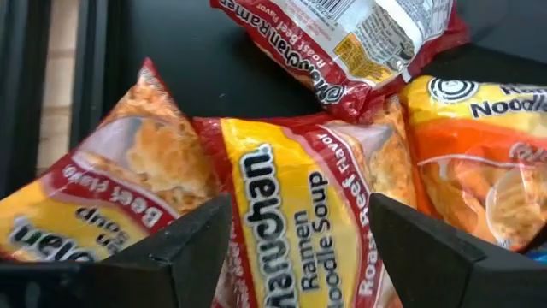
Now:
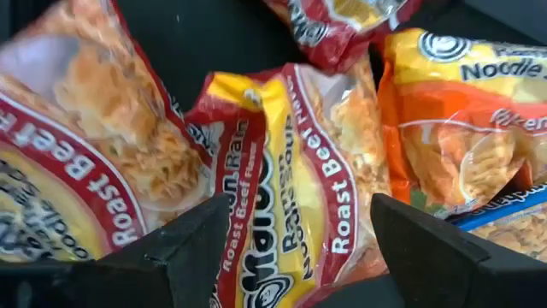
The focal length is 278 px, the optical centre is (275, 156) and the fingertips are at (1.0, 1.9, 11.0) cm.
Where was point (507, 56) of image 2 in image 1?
[516, 94]
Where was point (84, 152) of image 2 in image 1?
[152, 204]
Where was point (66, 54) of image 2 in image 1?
[132, 128]
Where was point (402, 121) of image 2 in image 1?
[419, 160]
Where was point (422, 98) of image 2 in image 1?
[435, 136]
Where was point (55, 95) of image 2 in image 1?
[127, 162]
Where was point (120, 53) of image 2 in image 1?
[171, 120]
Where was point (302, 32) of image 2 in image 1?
[325, 95]
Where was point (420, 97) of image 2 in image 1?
[434, 135]
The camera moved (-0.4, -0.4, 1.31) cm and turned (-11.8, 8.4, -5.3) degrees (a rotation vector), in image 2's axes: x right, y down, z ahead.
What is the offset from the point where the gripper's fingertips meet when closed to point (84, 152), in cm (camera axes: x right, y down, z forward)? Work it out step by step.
Match in image 1: (152, 204)
Lens distortion: too large to triangulate
Estimated depth ≈ 11.0 cm
Right of the camera ≈ -7.7 cm
Down from the camera ≈ -0.1 cm
From the fingertips = (right, down, depth) - fingertips = (-7.7, -0.1, 11.0) - (1.0, 1.9, 11.0) = (-8.7, -2.0, 0.0) cm
Would the fingertips close on that exact spot? no
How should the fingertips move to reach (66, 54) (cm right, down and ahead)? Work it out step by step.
Match in image 1: (132, 128)
Lens distortion: small, but the shift is too small to rely on once the turn is undone
Estimated depth ≈ 10.4 cm
Right of the camera ≈ -8.0 cm
Down from the camera ≈ -3.9 cm
From the fingertips = (right, down, depth) - fingertips = (-8.0, -3.9, 10.4) - (1.0, 1.9, 11.0) = (-9.0, -5.8, -0.6) cm
Would the fingertips close on that exact spot? no
